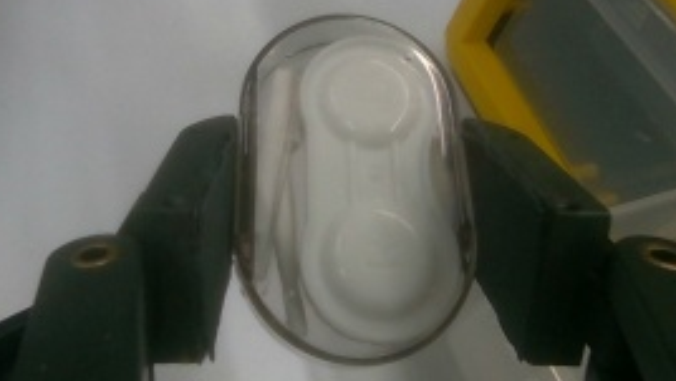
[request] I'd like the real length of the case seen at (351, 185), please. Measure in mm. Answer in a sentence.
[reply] The longest measurement of the case seen at (351, 185) is around 56 mm.
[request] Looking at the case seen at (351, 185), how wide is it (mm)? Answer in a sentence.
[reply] The real width of the case seen at (351, 185) is roughly 36 mm.
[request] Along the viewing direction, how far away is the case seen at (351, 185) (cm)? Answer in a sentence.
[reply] The z-distance from the camera to the case seen at (351, 185) is 8.1 cm.
